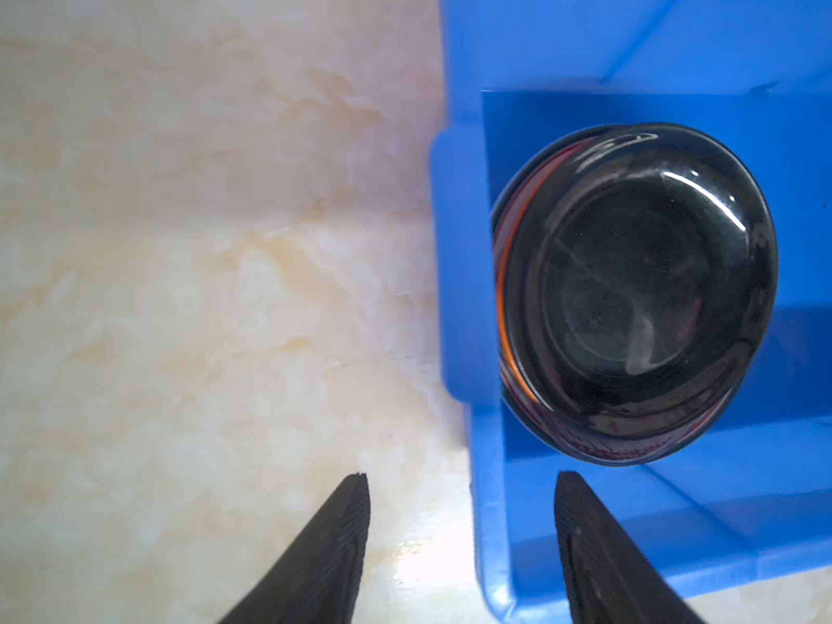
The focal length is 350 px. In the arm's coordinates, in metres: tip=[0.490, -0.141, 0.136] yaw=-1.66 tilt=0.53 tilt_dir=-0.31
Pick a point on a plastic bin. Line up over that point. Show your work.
Plastic bin: pixel (815, 479)
Going straight down, the gripper lands at: (428, 399)
Gap right in the picture: about 0.196 m
Gap up in the picture: about -0.032 m
Picture right, in the arm's axes = (cos(yaw), sin(yaw)) = (cos(-1.66), sin(-1.66)) = (-0.089, -0.996)
Picture up, in the arm's axes = (-sin(yaw), cos(yaw)) = (0.996, -0.089)
Move = gap right * picture right + gap up * picture up = 0.196 * (-0.089, -0.996) + (-0.032) * (0.996, -0.089) = (-0.049, -0.192) m
New position = tip + move = (0.490, -0.141) + (-0.049, -0.192) = (0.441, -0.333) m
Distance to move = sqrt((-0.049)^2 + (-0.192)^2) = 0.198 m
Lined up before the move (within 0.02 m)? 0.198 >= 0.02, so no
